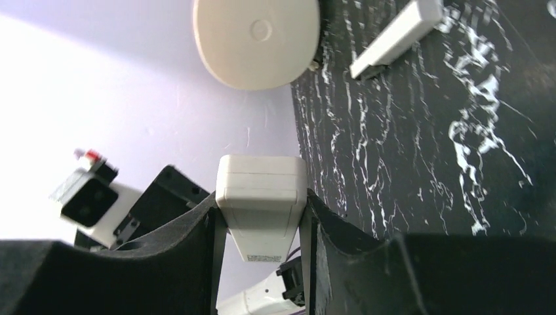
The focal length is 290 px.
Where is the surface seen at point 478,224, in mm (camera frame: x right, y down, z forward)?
(200, 64, 281)

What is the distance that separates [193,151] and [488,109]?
2.297 feet

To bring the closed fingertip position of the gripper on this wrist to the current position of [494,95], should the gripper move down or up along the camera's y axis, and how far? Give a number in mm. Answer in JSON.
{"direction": "up", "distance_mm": 75}

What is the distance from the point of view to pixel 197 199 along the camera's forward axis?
28.2cm

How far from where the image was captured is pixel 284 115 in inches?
33.77

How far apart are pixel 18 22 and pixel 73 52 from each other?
133 millimetres

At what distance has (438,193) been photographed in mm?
328

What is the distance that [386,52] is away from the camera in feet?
1.14

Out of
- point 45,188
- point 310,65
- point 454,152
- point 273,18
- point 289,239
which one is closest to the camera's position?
point 289,239

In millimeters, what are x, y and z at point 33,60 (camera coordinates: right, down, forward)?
(-622, -254, 713)

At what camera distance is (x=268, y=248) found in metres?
0.17

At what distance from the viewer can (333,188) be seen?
635 mm

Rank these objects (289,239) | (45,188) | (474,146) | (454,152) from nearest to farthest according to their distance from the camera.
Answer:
(289,239), (474,146), (454,152), (45,188)

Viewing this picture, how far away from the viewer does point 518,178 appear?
0.24 m

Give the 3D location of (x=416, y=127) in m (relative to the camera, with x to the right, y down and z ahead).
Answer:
(0.170, -0.040, 0.348)

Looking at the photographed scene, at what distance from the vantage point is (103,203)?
0.27 metres

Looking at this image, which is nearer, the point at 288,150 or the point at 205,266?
the point at 205,266

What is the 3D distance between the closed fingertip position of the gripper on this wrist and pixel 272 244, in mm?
36

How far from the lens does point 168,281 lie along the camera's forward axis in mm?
71

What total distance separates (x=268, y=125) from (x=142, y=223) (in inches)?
23.90

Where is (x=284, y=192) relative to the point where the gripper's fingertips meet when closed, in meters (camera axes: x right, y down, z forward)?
(0.010, -0.005, -0.036)

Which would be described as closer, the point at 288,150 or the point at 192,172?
the point at 192,172

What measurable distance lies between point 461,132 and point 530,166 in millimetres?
70

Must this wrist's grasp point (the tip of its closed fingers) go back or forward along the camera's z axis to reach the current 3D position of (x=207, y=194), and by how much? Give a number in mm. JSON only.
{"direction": "forward", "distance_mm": 140}

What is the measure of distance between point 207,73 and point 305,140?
337 mm

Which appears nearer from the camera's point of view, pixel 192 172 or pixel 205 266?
pixel 205 266

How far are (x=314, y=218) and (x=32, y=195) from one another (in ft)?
2.95
